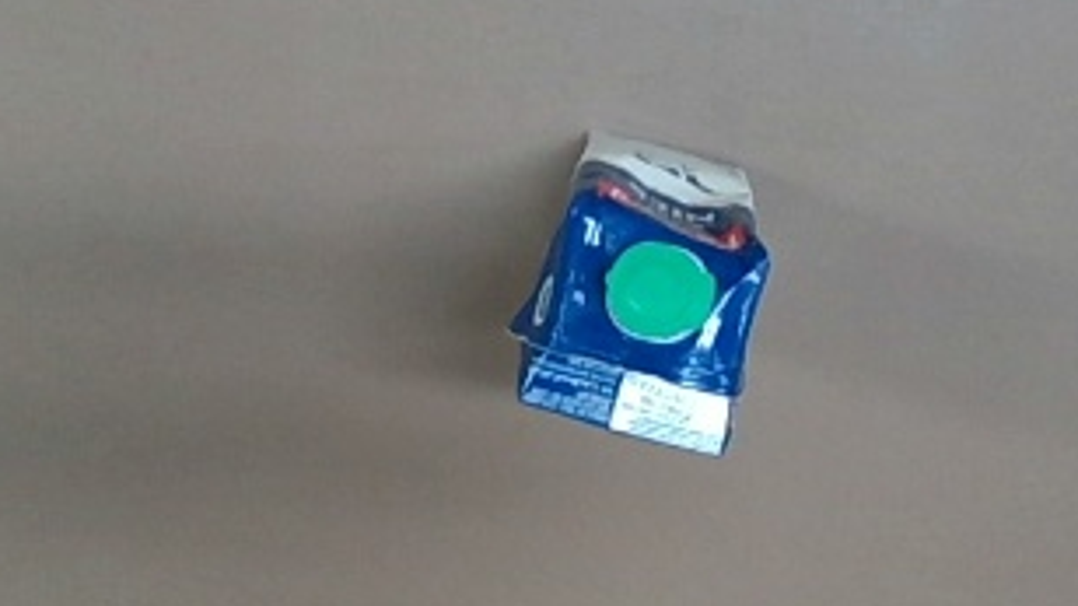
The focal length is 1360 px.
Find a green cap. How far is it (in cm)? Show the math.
Position in the image: (656, 281)
Edge pixels: (607, 292), (715, 292)
Apparent size = 715 - 607 = 108 px
Real size ≈ 3.5 cm
Distance from the camera = focal length · real size / apparent size = 1360 · 3.5 / 108 = 44.1 cm
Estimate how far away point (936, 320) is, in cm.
64.6
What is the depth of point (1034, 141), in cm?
63.1
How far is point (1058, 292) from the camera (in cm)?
64.4
